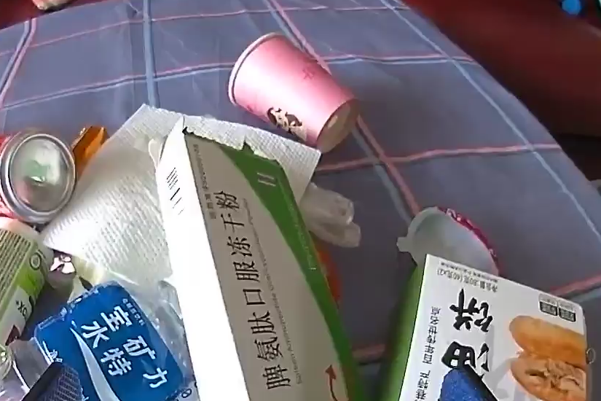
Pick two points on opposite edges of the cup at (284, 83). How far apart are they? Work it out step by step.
Real size ≈ 10.1 cm
Opposite edges: (238, 58), (354, 122)
Size in pixels = sqrt((354 - 238)^2 + (122 - 58)^2) = 132 px
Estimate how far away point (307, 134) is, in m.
0.316
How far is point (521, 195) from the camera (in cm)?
31.9
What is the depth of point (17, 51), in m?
0.469
